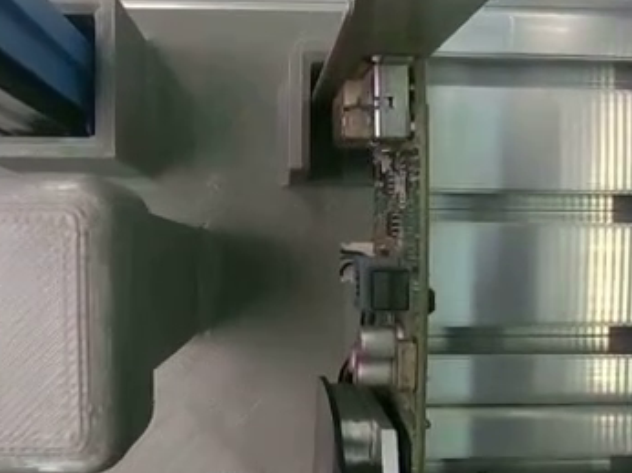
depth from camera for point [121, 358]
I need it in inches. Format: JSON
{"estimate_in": 2.7}
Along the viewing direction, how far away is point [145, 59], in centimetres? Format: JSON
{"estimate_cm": 19.6}
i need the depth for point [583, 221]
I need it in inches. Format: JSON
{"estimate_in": 8.5}
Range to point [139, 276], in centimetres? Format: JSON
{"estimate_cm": 7.8}
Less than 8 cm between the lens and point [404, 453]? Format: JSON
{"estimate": false}
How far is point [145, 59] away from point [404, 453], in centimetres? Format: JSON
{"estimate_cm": 12.5}
